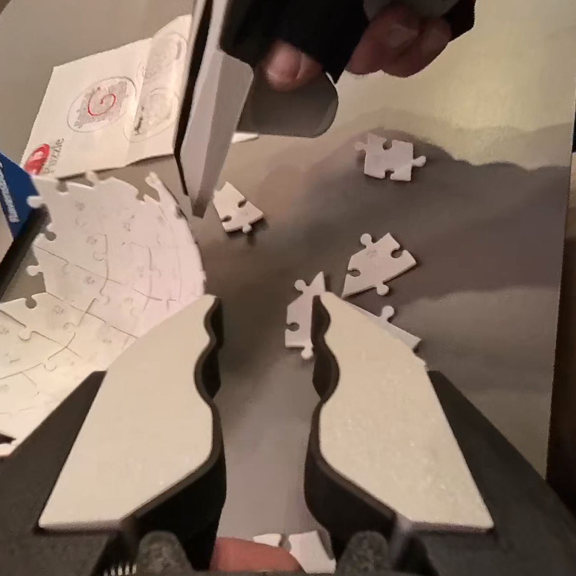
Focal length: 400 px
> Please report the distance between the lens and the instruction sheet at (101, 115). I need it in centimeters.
Roughly 33.6 cm from the viewpoint.
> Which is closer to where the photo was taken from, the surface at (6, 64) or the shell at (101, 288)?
the shell at (101, 288)
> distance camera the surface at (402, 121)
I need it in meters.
0.255 m, roughly.
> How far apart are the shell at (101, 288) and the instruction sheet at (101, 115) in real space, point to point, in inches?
They're about 8.0 in apart.
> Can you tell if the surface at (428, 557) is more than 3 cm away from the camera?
Yes
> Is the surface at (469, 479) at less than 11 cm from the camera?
Yes
